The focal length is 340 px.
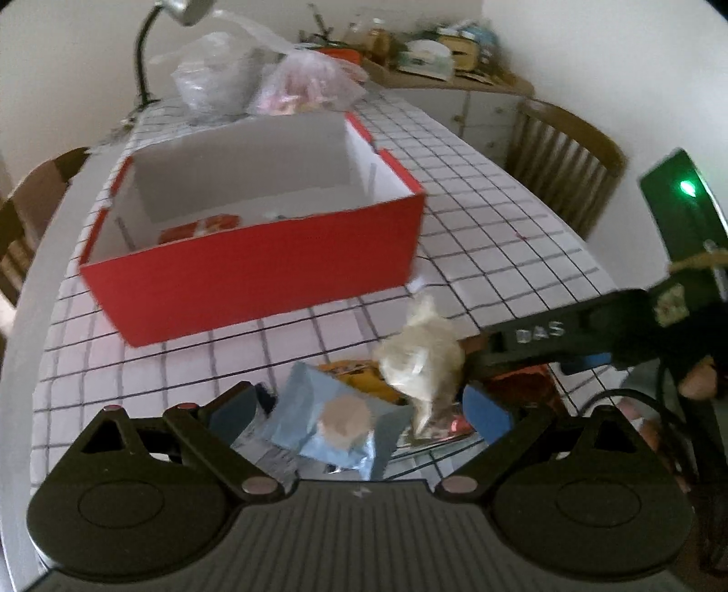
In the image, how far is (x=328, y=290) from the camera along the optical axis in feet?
0.967

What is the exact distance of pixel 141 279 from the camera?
21.1cm

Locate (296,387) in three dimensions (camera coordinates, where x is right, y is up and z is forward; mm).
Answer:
(-41, -54, 215)

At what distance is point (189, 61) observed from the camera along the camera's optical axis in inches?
20.99

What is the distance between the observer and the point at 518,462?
0.066m

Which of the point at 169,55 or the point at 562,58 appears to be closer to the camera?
the point at 169,55

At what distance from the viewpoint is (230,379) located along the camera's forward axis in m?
0.255

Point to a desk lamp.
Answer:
[140,56]

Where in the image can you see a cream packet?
(420, 359)

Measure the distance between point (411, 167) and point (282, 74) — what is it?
32.6 centimetres

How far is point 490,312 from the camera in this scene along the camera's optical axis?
12.29 inches

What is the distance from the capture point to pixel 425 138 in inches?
22.52

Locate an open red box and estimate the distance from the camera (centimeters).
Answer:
[255, 269], 24.4 centimeters

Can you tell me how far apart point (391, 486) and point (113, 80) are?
1.181m

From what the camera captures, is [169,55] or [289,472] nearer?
[289,472]

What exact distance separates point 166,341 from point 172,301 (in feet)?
0.187

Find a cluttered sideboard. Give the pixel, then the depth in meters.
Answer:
(446, 54), 0.796 meters

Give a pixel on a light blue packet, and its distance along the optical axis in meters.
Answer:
(331,421), 0.197 meters

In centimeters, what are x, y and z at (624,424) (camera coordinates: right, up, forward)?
(7.2, -3.3, 6.7)

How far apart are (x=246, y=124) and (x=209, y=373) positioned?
0.280m

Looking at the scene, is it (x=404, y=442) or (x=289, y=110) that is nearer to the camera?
(x=404, y=442)

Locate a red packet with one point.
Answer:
(199, 227)

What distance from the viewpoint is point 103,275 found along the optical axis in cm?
19.4
